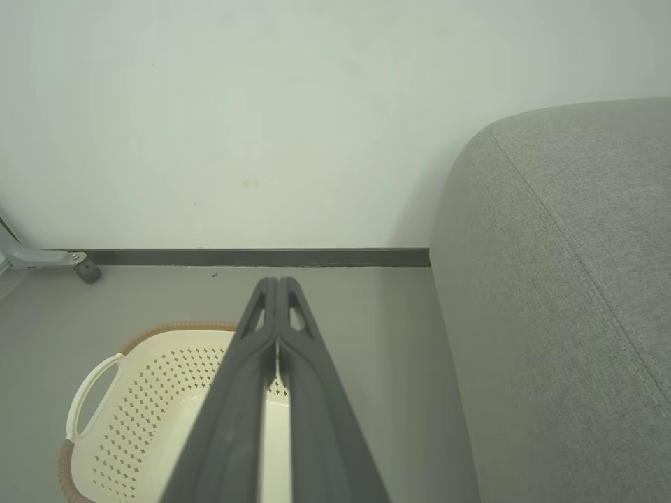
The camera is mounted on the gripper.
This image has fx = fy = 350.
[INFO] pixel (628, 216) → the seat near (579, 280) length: 6.0 centimetres.
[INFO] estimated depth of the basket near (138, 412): 43.6 centimetres.
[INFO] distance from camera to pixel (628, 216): 25.9 centimetres.
